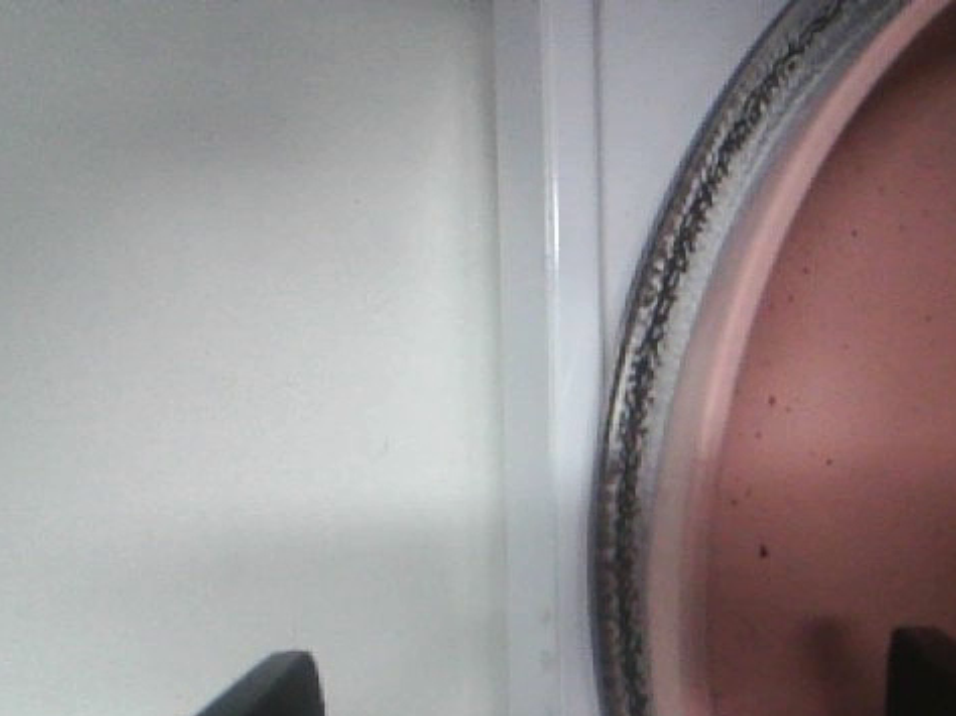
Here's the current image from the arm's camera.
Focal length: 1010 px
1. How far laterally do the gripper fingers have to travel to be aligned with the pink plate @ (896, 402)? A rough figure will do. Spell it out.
right: two inches
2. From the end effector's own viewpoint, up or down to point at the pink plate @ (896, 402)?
up
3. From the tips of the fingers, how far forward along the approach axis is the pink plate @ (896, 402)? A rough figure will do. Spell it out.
two inches
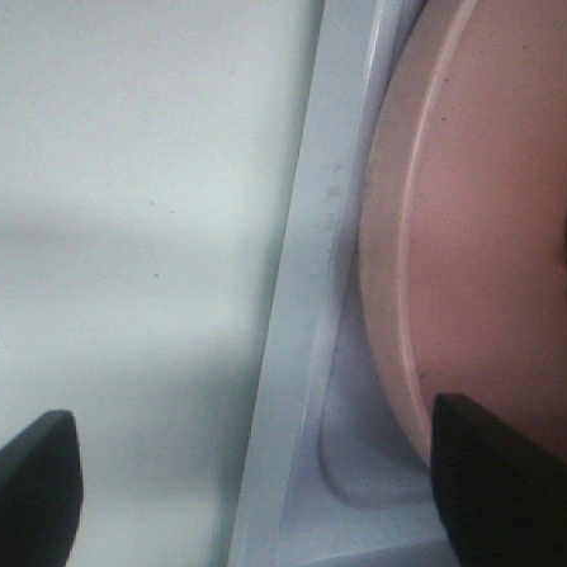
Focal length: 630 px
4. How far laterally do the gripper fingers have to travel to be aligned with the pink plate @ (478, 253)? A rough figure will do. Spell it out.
right: three inches
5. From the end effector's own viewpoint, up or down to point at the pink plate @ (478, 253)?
up
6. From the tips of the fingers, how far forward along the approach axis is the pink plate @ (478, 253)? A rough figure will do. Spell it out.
three inches
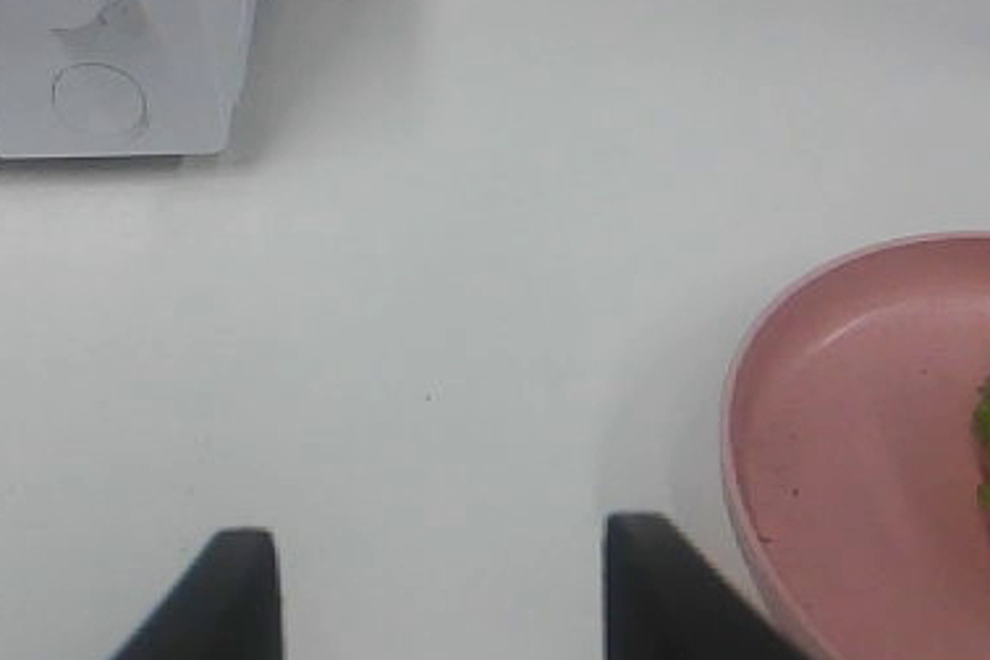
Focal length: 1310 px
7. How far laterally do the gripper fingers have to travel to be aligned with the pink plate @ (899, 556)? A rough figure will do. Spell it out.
right: six inches
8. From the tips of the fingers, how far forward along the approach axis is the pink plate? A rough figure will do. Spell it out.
nine inches
